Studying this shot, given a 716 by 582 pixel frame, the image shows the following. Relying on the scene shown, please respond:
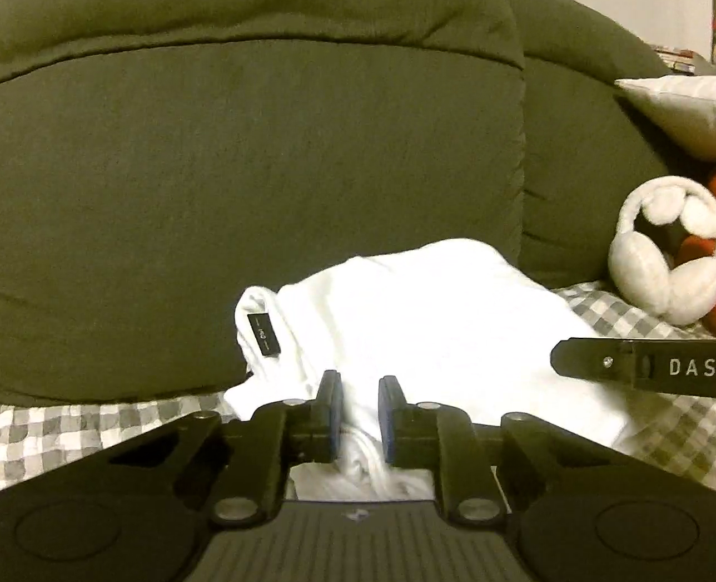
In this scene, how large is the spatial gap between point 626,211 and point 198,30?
0.48m

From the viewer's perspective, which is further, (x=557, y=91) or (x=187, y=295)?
(x=557, y=91)

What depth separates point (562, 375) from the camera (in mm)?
168

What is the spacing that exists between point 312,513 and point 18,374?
0.940ft

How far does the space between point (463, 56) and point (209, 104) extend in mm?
220

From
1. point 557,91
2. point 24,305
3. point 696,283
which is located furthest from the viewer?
point 557,91

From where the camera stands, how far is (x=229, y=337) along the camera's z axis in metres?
0.27

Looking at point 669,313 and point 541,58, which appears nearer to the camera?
point 669,313

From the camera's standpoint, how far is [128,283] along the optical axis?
9.38 inches

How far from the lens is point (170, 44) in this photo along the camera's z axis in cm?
24.3

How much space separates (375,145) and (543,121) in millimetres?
239

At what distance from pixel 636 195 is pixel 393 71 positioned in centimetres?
33.5

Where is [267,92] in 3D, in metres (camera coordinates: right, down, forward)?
(-0.062, -0.138, 0.259)

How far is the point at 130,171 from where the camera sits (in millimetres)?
234

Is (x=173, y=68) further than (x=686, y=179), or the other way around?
(x=686, y=179)

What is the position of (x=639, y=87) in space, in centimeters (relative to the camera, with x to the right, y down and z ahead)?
(36.9, -26.5, 40.0)

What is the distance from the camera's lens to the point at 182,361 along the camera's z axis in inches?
10.26

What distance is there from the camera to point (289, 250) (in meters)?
0.27

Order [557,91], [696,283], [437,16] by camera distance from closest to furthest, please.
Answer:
[437,16] < [696,283] < [557,91]

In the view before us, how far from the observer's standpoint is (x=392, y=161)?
0.29 meters

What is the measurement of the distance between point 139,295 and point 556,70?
496 millimetres

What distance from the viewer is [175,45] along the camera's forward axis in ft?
0.80

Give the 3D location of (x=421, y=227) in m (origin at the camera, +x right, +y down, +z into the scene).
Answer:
(0.047, -0.047, 0.302)
